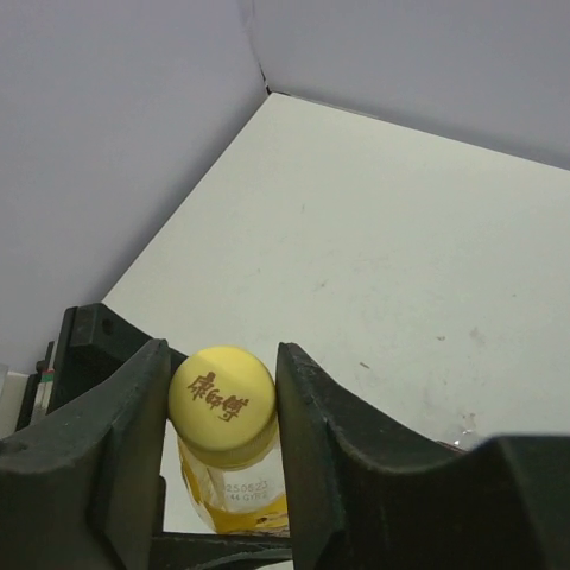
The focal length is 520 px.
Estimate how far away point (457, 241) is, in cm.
64.9
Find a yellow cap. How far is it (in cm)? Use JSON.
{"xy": [222, 394], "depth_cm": 13.5}
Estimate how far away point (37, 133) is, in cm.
61.9
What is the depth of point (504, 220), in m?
0.643
